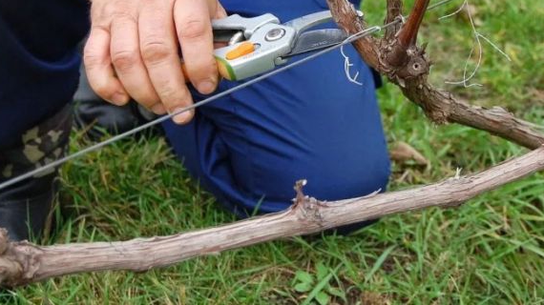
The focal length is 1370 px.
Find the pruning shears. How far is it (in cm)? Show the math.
Position in the image: (268, 42)
Edges: (213, 52), (345, 31)
Apparent size = sqrt((345 - 213)^2 + (52 - 31)^2) = 134 px
True size ≈ 11.3 cm
Distance from the camera = focal length * true size / apparent size = 1370 * 11.3 / 134 = 115.5 cm
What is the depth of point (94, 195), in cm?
150.2
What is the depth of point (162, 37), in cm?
112.6
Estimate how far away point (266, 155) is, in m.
1.548
